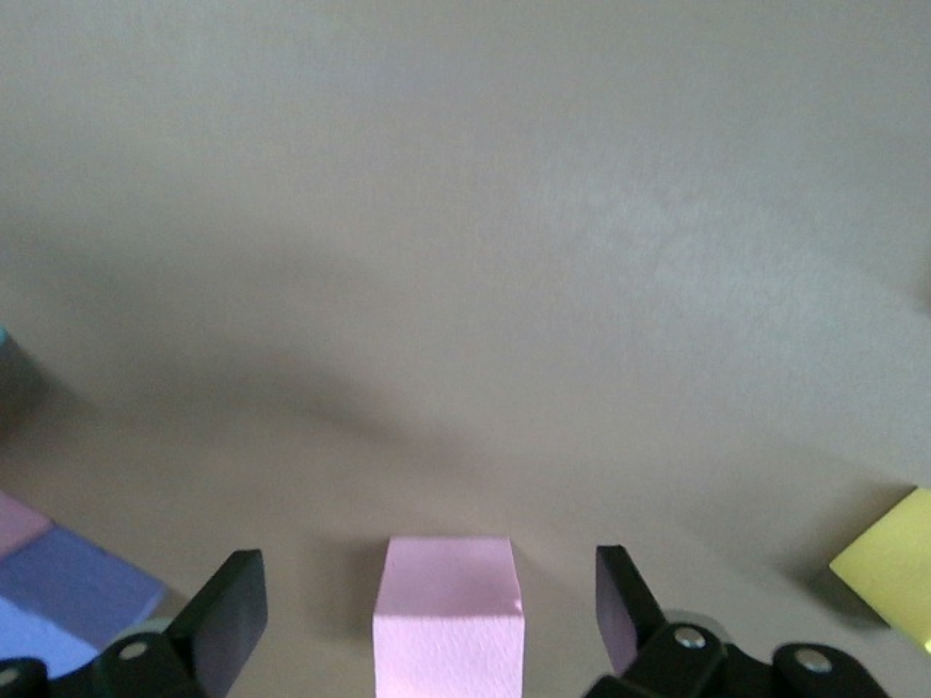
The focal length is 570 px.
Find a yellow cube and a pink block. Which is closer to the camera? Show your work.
Yellow cube: pixel (883, 566), depth ≈ 26.7 cm
Pink block: pixel (447, 626), depth ≈ 21.9 cm
Compare the depths: 21.9 < 26.7
Closer: pink block
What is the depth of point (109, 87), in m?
0.24
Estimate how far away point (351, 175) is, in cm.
24.7
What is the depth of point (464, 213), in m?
0.25
